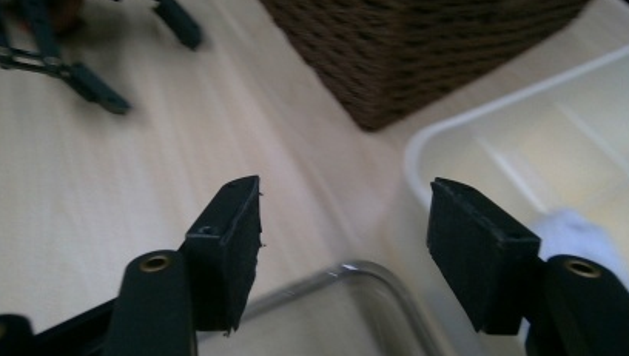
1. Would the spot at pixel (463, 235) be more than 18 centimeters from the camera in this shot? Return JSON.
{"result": false}
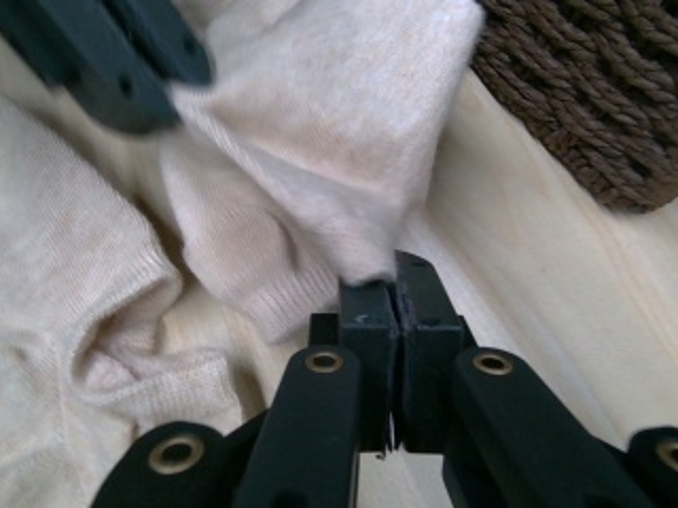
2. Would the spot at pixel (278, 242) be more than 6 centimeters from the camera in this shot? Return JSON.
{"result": true}
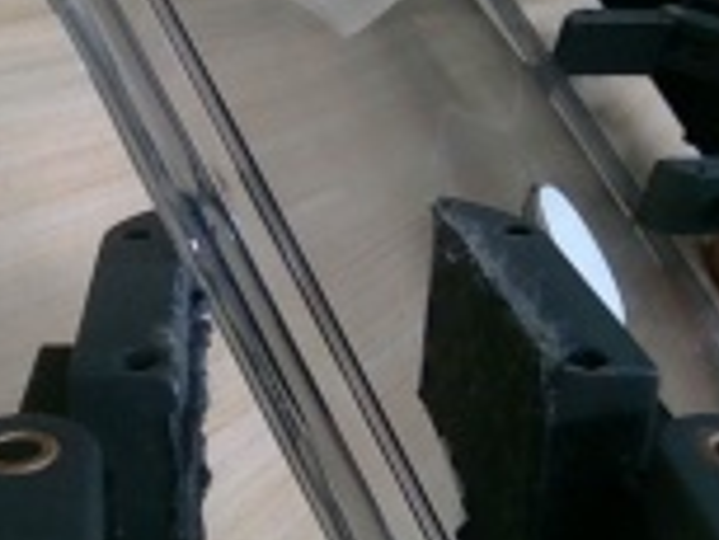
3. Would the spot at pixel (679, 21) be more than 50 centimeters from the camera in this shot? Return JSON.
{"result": false}
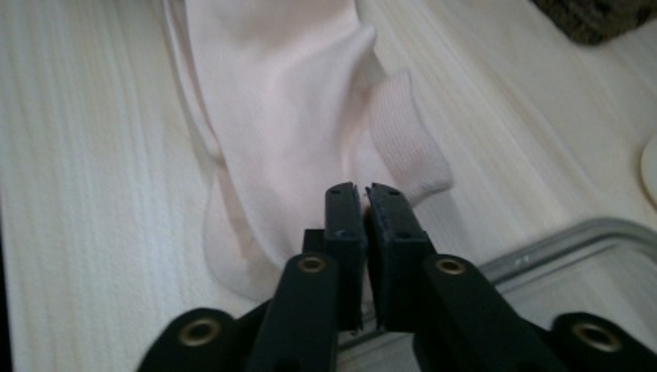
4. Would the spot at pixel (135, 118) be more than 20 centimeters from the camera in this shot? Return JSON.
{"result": false}
